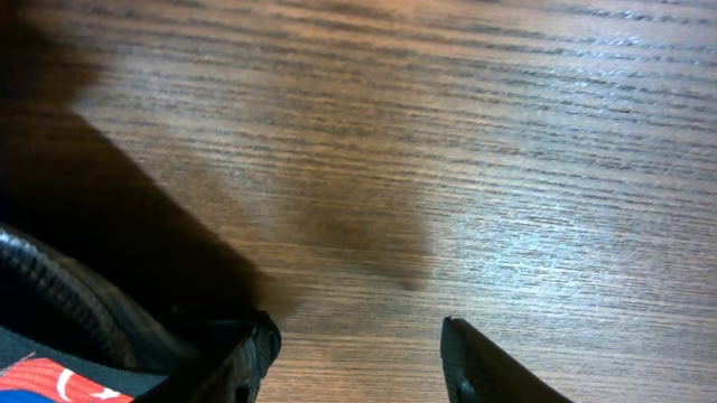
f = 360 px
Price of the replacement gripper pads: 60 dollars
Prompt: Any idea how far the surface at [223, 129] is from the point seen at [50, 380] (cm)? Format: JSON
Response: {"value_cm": 9.1}

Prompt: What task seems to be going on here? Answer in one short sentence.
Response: The gripper is near a dark item at the lower left, but the exact task isn't clear.

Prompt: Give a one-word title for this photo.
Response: Tabletop

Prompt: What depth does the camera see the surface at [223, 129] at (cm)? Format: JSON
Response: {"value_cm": 7.9}

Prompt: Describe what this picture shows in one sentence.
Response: A brown wood-grain surface seen from above, with two dark gripper tips at the bottom edge and a dark item with a patch of red, blue and white partly in view at the lower left.

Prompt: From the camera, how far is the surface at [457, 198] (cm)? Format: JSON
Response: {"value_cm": 9.1}

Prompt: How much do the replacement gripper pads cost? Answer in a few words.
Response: 60 dollars

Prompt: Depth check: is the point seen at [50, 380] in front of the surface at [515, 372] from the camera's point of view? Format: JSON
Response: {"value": false}

